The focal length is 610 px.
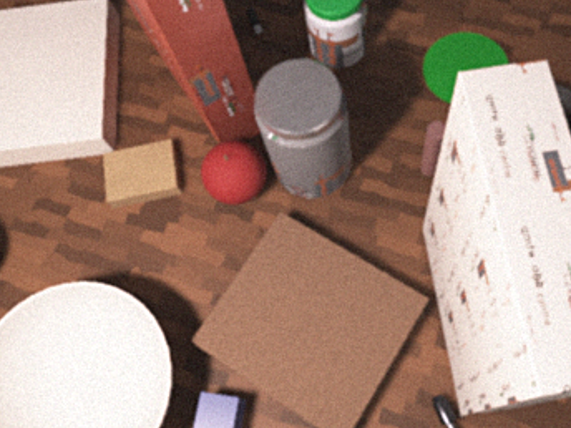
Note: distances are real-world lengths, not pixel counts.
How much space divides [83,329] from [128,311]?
0.203 ft

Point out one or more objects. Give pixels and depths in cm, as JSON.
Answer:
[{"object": "bowl", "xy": [68, 392], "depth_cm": 64.0}, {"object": "cylinder", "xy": [432, 148], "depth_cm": 60.7}]

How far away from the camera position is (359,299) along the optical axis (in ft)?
1.992

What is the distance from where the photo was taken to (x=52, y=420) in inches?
24.76

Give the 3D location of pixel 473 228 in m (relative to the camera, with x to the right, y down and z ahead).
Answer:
(0.125, 0.009, 0.395)

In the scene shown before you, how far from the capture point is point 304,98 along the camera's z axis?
21.68 inches

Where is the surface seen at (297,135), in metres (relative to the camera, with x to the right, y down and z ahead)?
(0.012, -0.070, 0.542)

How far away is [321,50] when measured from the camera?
707mm

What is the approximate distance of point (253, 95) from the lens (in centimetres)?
64.7

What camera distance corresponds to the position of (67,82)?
731 millimetres

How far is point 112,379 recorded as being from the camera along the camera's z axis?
0.638 metres

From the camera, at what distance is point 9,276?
0.699 metres
